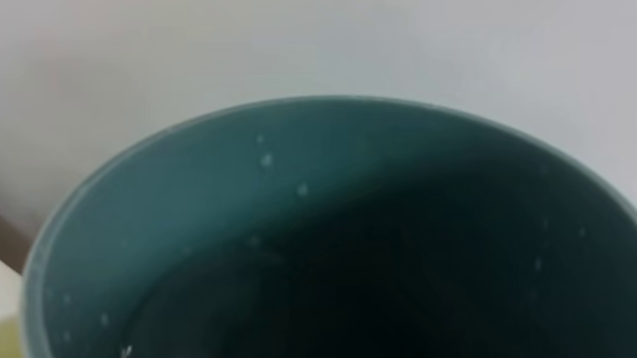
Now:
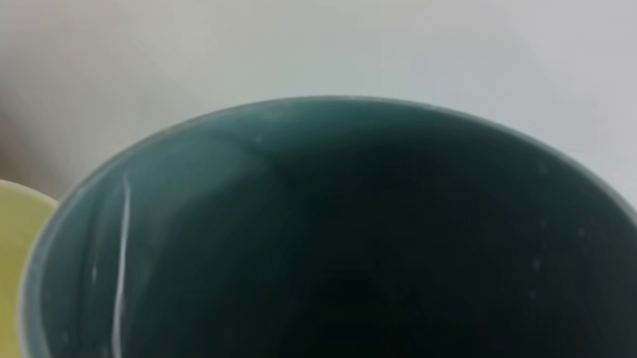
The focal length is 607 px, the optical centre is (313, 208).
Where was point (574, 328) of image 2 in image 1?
on the gripper
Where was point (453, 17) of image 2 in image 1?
[401, 53]
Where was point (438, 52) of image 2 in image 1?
[399, 84]
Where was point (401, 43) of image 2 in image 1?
[366, 87]
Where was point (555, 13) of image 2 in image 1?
[488, 22]
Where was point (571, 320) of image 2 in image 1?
on the gripper
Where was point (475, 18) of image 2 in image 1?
[420, 48]
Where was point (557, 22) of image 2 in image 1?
[493, 29]
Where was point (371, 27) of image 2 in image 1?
[336, 81]
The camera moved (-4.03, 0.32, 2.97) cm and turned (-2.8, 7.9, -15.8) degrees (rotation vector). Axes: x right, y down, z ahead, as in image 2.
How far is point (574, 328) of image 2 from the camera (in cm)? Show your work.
In image 1: it moves with the camera, so can't triangulate
Depth ≈ 10.8 cm
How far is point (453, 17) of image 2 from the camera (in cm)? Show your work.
In image 1: (401, 53)
Lens distortion: small
Without the rotation = (401, 53) rotated by (2.8, -7.9, 15.8) degrees = (361, 42)
Parallax in x = 361 - 453 = -92 px
Pixels from centre = 361 - 313 = 48 px
Depth = (focal length · move right - pixels from centre · move ahead) / parallax = (607 · (-4.03) - 48 · 2.97) / (-92) = (-2446.21 - 142.56) / (-92) = -2588.77 / (-92) = 28.1 cm
